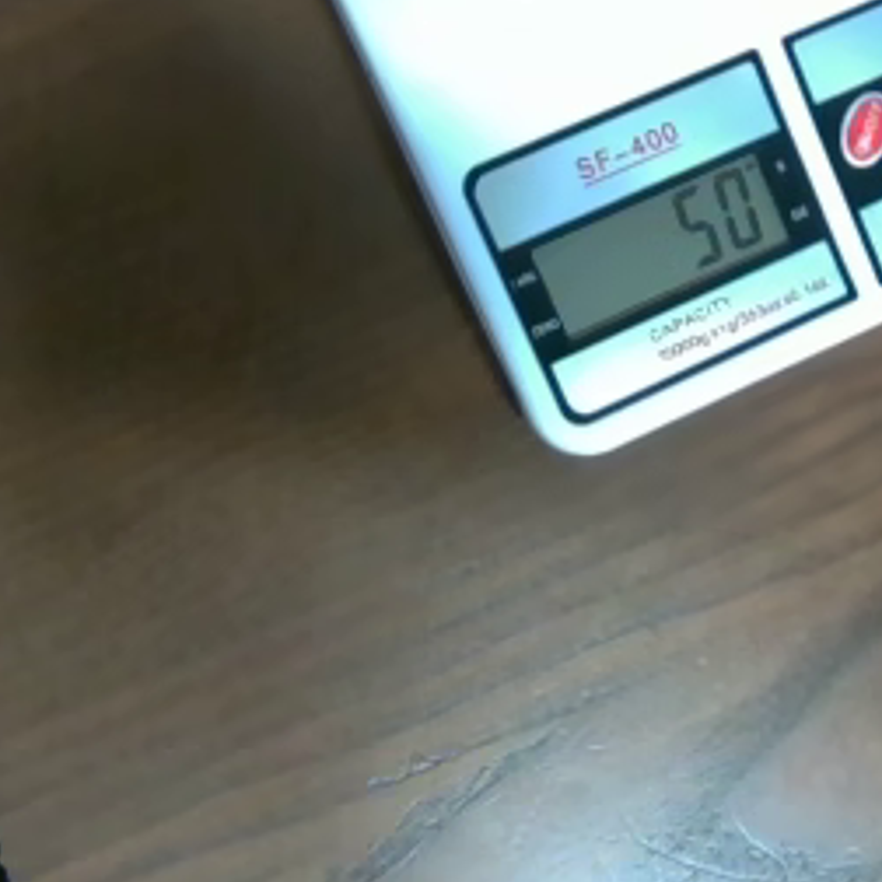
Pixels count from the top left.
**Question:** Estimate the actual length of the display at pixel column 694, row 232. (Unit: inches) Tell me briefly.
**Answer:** 2.0 inches, roughly.

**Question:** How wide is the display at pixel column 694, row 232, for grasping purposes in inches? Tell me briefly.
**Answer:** About 0.7 inches across.

